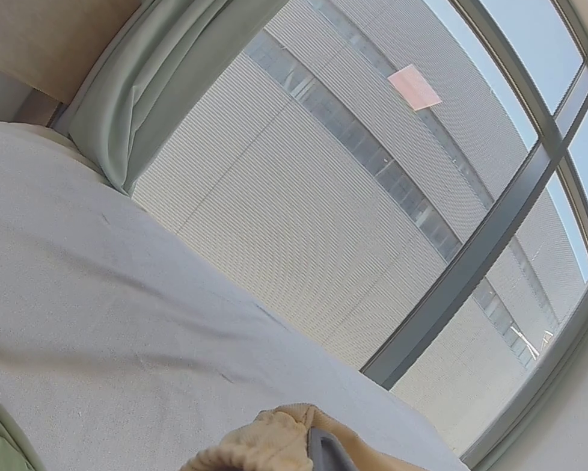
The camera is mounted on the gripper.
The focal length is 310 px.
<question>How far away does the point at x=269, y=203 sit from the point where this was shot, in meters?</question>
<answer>1.137 m or so.</answer>
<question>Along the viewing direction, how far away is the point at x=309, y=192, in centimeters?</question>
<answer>Looks like 117.3 cm.</answer>
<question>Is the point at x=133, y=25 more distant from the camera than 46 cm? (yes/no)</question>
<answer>Yes</answer>
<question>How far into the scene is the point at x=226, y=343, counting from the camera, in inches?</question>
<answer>About 20.2 in.</answer>
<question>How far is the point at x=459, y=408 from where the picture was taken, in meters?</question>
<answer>That's 1.471 m.</answer>
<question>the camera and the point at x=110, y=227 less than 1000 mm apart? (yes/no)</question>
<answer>Yes</answer>
